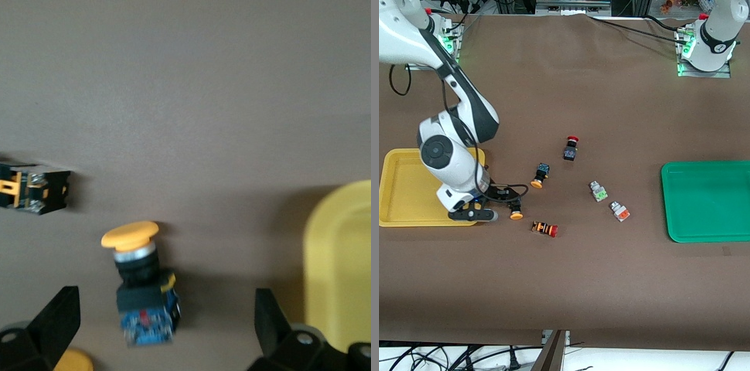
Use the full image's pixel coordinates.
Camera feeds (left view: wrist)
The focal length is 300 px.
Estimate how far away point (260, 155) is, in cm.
20.1
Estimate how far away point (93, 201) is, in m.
0.23
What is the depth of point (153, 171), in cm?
21.6
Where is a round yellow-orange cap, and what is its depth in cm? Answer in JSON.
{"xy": [131, 235], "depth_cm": 19.4}
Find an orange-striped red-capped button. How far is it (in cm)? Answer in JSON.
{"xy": [8, 182], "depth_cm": 19.8}
